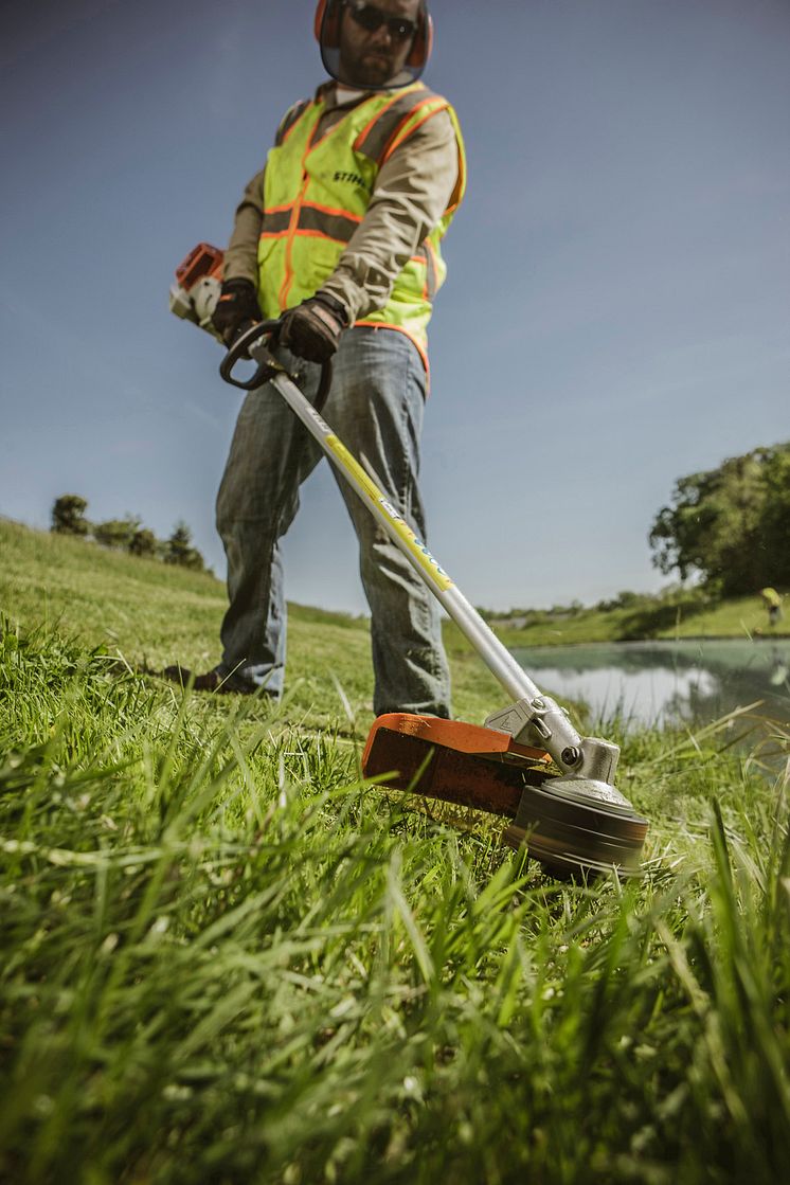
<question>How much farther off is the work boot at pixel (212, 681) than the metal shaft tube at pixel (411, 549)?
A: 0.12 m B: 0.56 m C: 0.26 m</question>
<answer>B</answer>
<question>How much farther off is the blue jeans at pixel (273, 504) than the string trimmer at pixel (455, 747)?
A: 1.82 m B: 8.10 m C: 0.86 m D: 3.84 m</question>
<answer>C</answer>
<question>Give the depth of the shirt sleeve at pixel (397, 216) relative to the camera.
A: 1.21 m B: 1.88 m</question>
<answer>B</answer>
